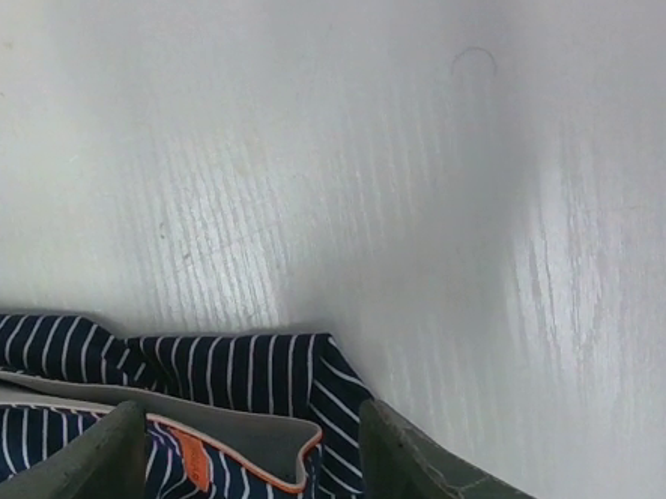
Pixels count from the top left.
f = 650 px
How far ahead of the fingertips is the small orange label at (191,445), measured along the gripper's pointing direction? Answer in m.
0.016 m
What side-to-side motion aligns the claw with the small orange label at (191,445)? Answer in m.
Left: 0.018 m
